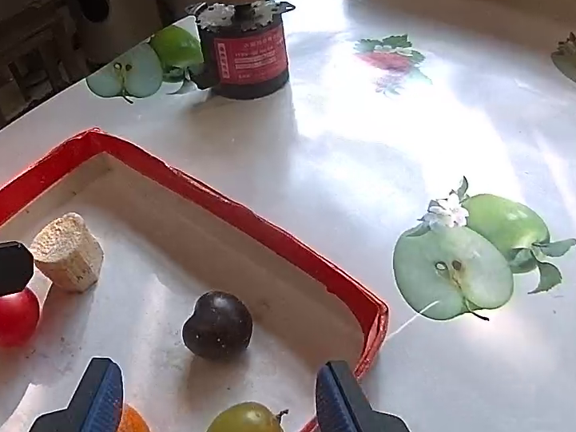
For horizontal centring in the image, the pale cork-like chunk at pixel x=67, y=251 has to move to the right.
to get centred horizontally in the frame, the red tomato at pixel x=5, y=319 needs to go right.
In image terms, the vertical direction the red tomato at pixel x=5, y=319 must move to reach the pale cork-like chunk is up.
